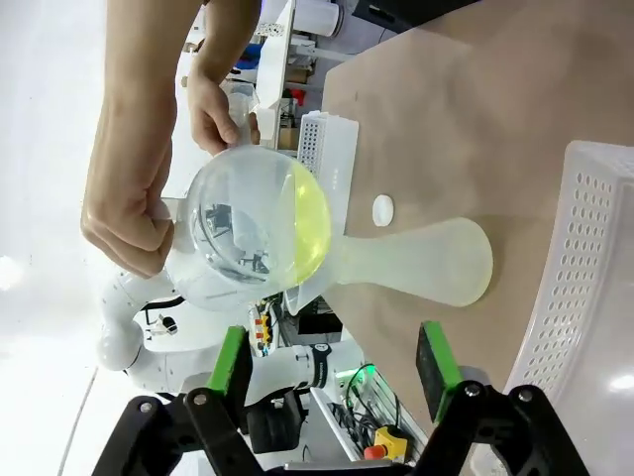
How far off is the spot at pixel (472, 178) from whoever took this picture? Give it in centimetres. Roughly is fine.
40 cm

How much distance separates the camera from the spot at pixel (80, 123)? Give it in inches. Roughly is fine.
143 in

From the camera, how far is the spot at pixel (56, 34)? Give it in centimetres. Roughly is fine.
316 cm

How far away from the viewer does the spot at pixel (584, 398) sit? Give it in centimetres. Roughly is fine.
23 cm

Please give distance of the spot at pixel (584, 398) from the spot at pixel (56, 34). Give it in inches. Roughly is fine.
216 in

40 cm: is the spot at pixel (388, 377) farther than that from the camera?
Yes

